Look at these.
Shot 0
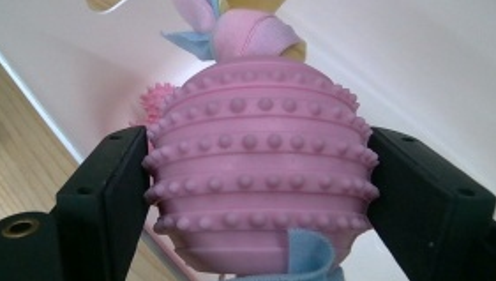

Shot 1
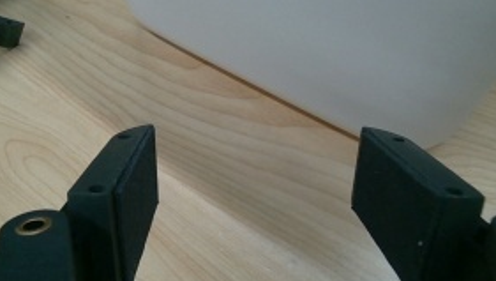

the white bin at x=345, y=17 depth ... 17cm
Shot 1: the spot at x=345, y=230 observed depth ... 21cm
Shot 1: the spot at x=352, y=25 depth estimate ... 17cm
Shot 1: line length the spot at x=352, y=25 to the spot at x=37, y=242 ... 15cm
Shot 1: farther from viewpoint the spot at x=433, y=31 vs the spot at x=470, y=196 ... the spot at x=433, y=31
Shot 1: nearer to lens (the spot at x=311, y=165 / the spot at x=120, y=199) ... the spot at x=120, y=199
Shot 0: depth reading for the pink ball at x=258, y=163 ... 7cm
